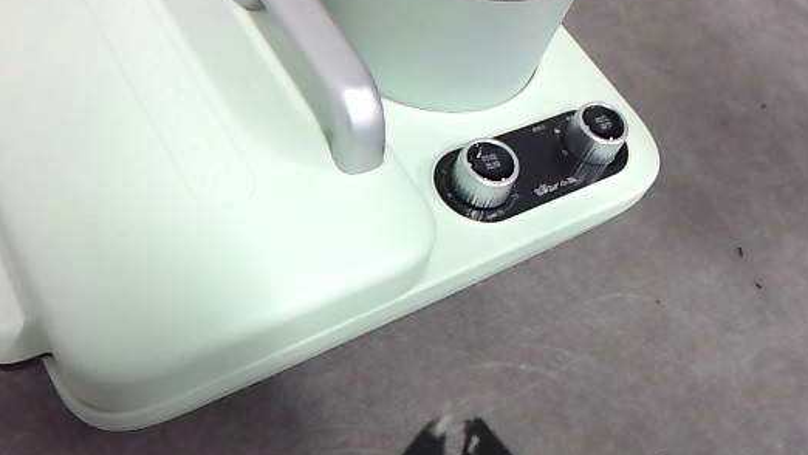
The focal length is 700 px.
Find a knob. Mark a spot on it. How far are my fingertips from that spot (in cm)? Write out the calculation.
Where the fingertips would meet: pixel (461, 443), depth ≈ 12.3 cm
Knob: pixel (486, 166), depth ≈ 36.7 cm
Ahead = object depth - fingertip depth = 36.7 - 12.3 = 24.4 cm
Right of the fingertips ≈ 1.5 cm
Down from the fingertips ≈ -8.6 cm
Total distance = sqrt(ahead^2 + right^2 + down^2) = sqrt(24.4^2 + 1.5^2 + (-8.6)^2) = 25.9 cm
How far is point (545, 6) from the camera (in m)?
0.359
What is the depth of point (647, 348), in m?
0.429
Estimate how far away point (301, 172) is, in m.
0.319
